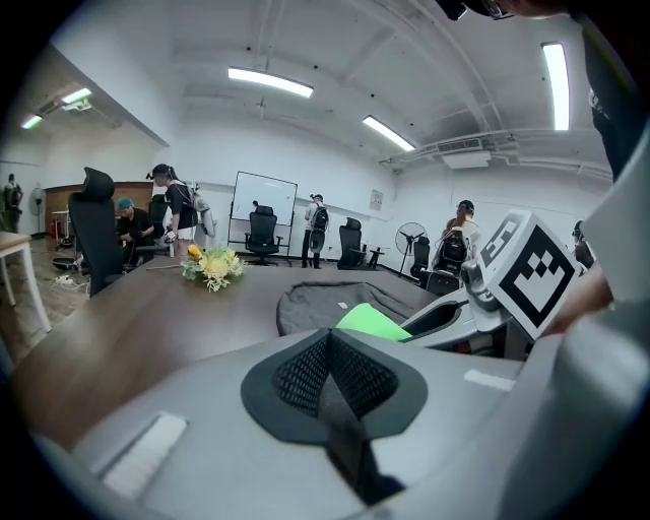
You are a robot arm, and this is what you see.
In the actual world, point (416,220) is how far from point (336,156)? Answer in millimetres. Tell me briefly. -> A straight line from point (416,220) to point (336,156) would be 2592 millimetres long.
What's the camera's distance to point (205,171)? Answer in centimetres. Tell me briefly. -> From where the picture was taken, point (205,171) is about 229.5 centimetres away.
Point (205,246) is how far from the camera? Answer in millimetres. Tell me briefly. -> The range from the camera to point (205,246) is 2573 millimetres.
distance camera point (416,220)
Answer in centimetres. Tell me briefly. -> The camera sees point (416,220) at a depth of 361.1 centimetres.
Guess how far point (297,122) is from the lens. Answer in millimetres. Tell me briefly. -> In this image, the depth of point (297,122) is roughly 2628 millimetres.
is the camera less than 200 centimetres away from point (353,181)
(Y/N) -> N.
